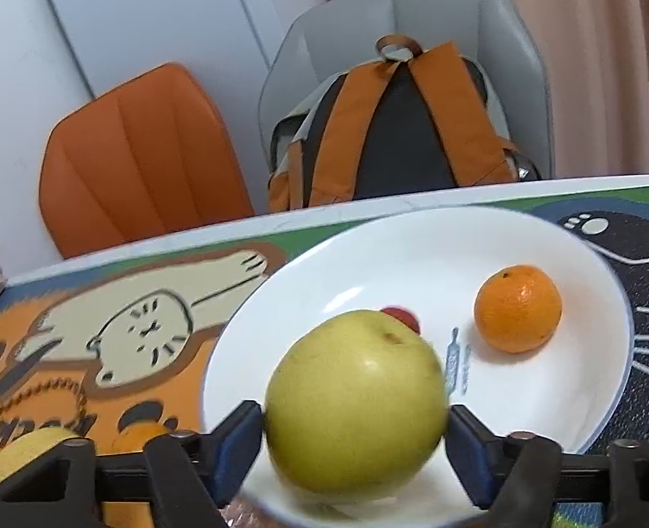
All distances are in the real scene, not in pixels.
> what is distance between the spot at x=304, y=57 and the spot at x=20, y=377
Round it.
~65 cm
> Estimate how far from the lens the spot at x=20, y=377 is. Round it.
40 cm, roughly.
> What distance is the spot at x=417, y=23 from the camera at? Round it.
70 cm, roughly.
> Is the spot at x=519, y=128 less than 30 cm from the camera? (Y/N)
N.
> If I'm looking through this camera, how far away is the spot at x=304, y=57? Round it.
Approximately 78 cm.
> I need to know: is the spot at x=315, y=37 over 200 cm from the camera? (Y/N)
N.
